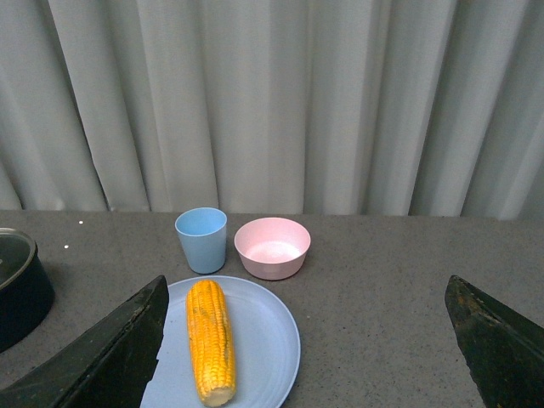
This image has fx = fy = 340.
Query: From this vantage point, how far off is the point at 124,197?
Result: About 679 mm
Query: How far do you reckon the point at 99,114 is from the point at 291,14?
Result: About 353 mm
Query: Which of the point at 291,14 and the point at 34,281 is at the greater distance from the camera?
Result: The point at 291,14
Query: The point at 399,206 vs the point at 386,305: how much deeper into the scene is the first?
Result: About 206 mm
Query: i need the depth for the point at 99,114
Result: About 565 mm
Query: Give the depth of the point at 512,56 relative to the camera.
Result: About 535 mm
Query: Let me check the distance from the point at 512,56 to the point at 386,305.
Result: About 444 mm
